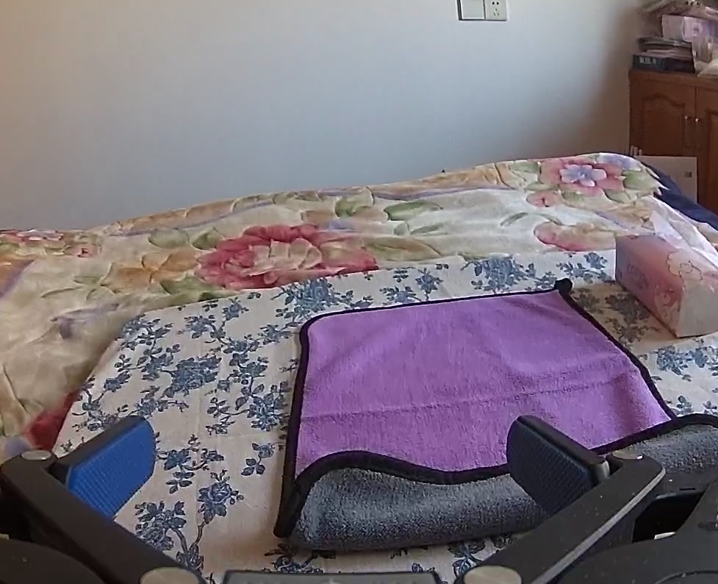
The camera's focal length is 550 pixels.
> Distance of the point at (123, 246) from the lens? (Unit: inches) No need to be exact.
Roughly 35 in.
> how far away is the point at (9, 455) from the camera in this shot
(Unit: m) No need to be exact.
I'd say 0.39 m.
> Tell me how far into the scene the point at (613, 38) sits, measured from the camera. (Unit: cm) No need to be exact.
I'd estimate 168 cm.
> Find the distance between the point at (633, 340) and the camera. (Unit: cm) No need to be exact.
Its depth is about 47 cm.
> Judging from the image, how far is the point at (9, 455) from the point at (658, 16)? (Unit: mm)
2126 mm or so.
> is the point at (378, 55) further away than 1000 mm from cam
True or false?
True
